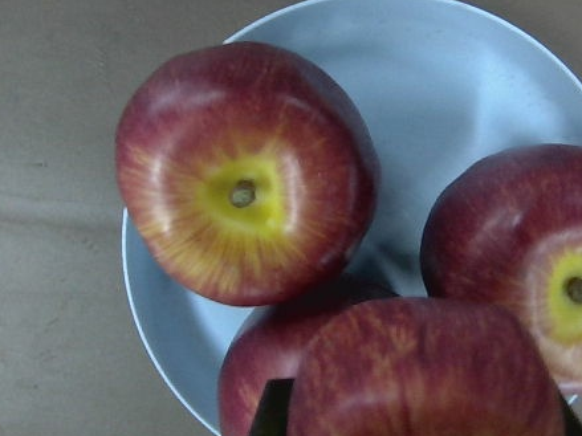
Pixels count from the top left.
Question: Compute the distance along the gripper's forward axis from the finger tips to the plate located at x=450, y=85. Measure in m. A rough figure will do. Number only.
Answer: 0.07

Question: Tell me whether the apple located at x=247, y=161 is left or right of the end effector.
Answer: left

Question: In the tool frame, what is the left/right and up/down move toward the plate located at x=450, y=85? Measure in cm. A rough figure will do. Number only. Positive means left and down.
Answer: (-2, -9)

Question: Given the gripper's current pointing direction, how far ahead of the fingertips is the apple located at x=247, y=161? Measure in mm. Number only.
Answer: 8

